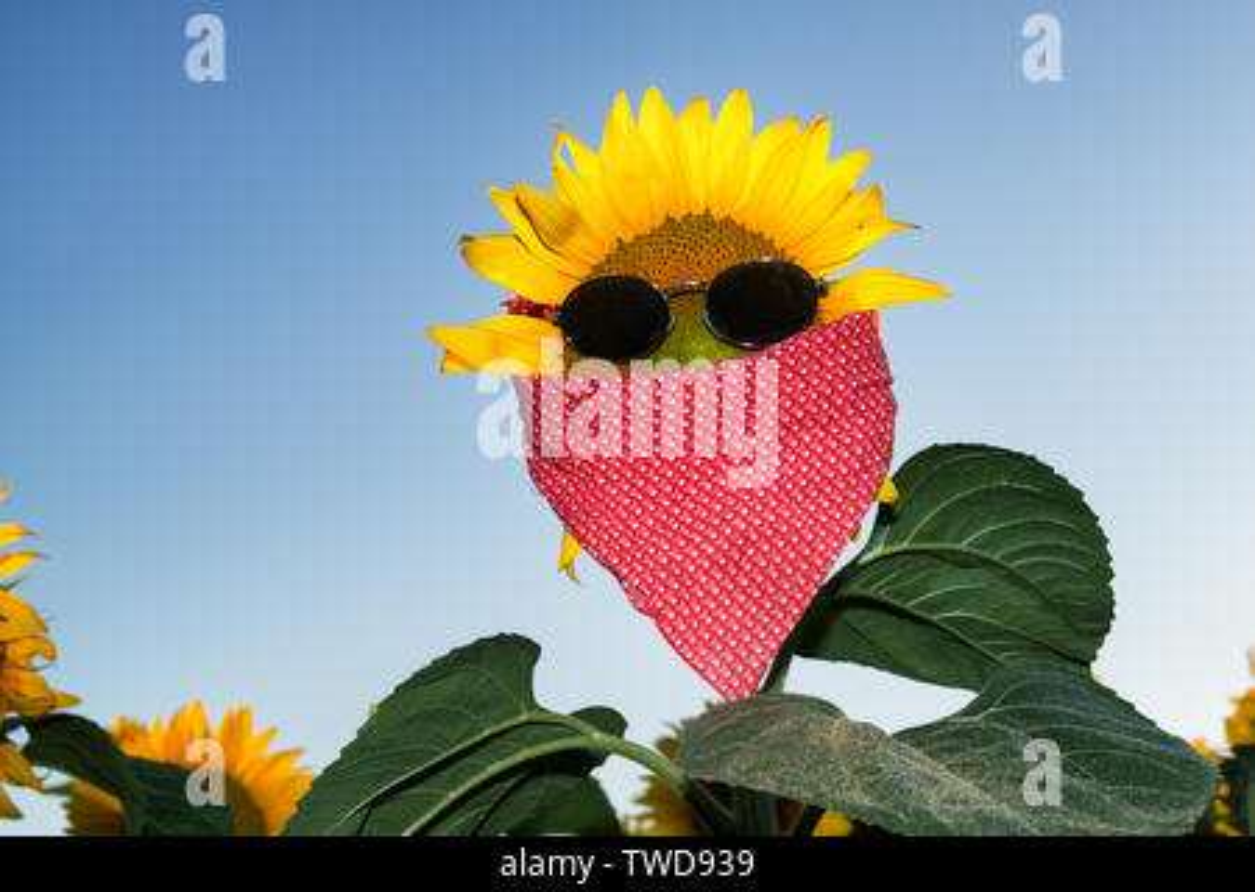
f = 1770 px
Measured across, the dark sunglasses lens seen at (x=759, y=302) comes to 6.0 cm.
The estimated length of the green leaf seen at (x=963, y=759) is 22.6 cm.
As far as I can tell, the dark sunglasses lens seen at (x=759, y=302) is 92.2 cm from the camera.
The object referred to as the round sunglasses is roughly 14.0 cm long.
The straight-line distance between the red bandana seen at (x=720, y=483) and the dark sunglasses lens seen at (x=759, y=302) is 9.8 cm.
